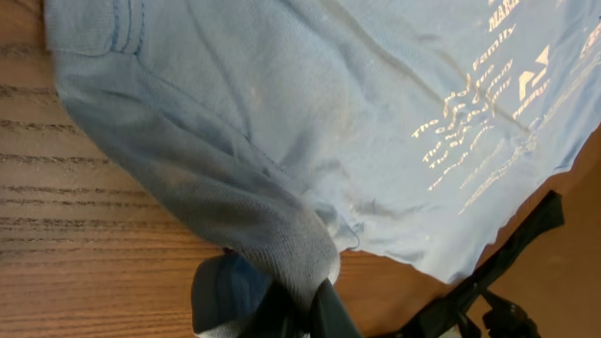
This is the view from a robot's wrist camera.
<question>Farther one, the spot at pixel <365, 221> or the spot at pixel <337, 151>?</question>
<answer>the spot at pixel <365, 221></answer>
<question>How far is the spot at pixel <365, 221> away from the spot at pixel <83, 253>?</question>
<answer>0.193 m</answer>
<question>If I'm looking through this camera, how far away is the spot at pixel <493, 269>?</question>
<answer>0.693 m</answer>
